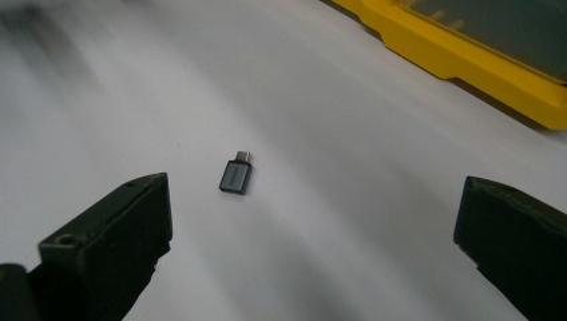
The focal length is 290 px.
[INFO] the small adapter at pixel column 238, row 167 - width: 1.5 cm.
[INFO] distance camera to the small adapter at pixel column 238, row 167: 17.0 cm.
